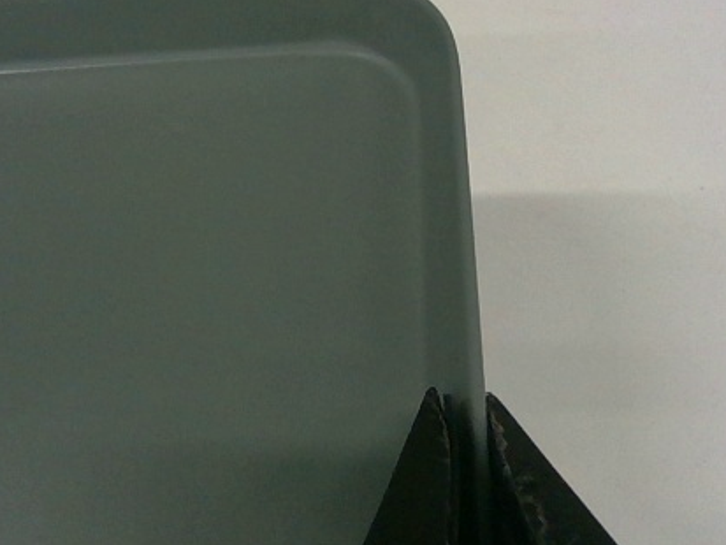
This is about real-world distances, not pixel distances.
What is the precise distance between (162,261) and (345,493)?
0.177 ft

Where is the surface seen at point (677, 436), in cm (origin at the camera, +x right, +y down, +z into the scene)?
(8.6, 4.5, 18.9)

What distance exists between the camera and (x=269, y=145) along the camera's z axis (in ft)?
0.463

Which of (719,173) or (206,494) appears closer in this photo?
(206,494)

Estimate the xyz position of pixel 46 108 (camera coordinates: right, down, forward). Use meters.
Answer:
(-0.072, -0.038, 0.161)

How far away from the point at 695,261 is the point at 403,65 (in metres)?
0.132

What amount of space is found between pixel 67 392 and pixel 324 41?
0.296 feet

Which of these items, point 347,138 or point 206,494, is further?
point 347,138

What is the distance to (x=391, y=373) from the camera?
0.119 m

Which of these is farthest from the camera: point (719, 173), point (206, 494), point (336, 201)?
point (719, 173)

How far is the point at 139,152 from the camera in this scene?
0.146 metres

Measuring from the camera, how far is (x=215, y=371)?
0.117m

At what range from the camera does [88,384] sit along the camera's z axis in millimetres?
118

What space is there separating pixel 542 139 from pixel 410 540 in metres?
0.228

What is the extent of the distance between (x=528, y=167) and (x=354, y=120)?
138 millimetres

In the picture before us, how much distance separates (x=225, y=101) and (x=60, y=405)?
7.1 cm

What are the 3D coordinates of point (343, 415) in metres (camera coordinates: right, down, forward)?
(-0.003, 0.023, 0.112)

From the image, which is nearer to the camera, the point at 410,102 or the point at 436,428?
the point at 436,428

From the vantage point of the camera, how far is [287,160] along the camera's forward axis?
13.8 cm

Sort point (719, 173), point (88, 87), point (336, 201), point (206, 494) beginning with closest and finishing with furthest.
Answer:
1. point (206, 494)
2. point (336, 201)
3. point (88, 87)
4. point (719, 173)

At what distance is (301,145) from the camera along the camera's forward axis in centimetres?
14.0

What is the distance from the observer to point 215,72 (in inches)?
6.21

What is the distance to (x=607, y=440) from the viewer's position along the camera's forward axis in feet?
0.627
